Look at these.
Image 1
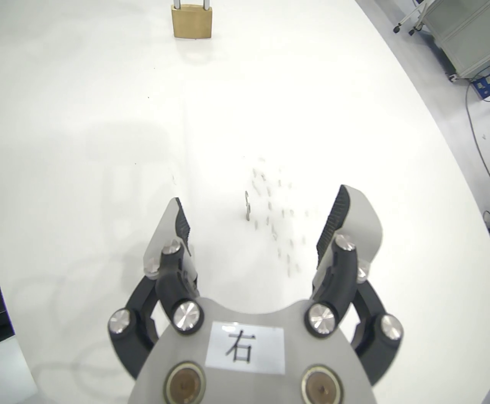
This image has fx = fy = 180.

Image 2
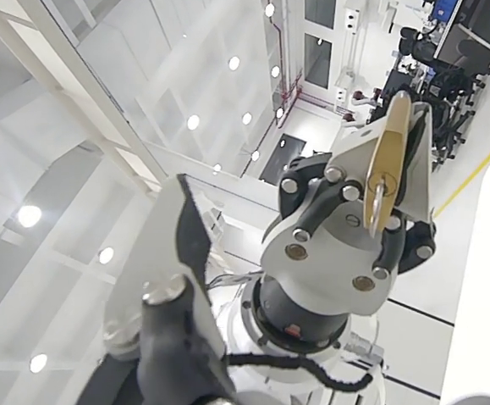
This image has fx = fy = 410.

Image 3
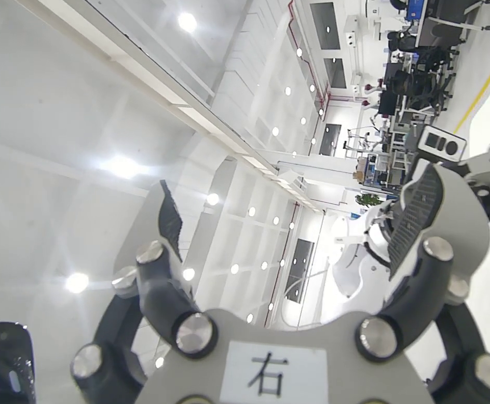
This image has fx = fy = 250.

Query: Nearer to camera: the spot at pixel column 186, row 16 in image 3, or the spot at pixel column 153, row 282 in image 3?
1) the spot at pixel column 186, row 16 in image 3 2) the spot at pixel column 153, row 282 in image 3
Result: 2
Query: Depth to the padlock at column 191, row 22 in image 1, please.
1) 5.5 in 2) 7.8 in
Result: 2
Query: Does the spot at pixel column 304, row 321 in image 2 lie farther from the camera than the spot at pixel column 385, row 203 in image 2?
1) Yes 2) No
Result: 1
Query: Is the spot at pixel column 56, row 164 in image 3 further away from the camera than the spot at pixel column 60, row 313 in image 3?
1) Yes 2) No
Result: 2
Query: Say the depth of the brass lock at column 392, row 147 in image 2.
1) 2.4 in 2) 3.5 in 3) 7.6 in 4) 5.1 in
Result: 3
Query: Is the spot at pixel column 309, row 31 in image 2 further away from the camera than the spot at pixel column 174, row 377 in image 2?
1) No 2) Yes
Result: 2
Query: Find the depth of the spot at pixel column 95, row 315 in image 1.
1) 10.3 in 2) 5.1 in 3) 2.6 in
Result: 2
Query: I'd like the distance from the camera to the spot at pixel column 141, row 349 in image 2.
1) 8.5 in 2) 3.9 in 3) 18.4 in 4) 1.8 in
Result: 2
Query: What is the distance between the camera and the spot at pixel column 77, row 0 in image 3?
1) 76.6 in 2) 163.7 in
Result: 1
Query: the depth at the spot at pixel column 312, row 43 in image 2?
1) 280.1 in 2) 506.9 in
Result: 1
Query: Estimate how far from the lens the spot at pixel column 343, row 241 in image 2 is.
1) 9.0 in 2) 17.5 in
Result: 1
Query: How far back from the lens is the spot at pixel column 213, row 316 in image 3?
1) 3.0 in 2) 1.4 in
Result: 1
